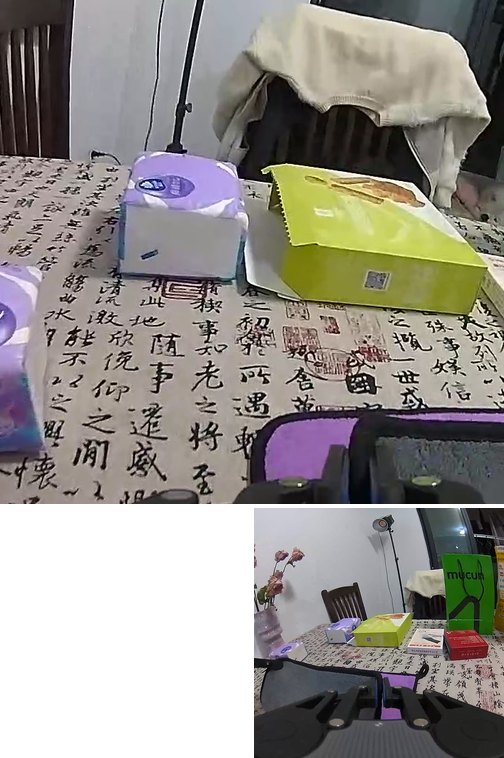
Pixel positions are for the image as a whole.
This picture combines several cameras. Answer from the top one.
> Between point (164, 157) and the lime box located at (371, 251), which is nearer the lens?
The lime box located at (371, 251)
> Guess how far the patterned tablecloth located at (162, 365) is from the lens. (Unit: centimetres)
33.4 cm
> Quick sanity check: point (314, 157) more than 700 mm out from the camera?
Yes
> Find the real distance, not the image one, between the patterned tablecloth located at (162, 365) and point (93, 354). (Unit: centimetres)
4.7 cm
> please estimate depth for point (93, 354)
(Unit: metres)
0.334 m
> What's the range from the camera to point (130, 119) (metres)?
1.637 m
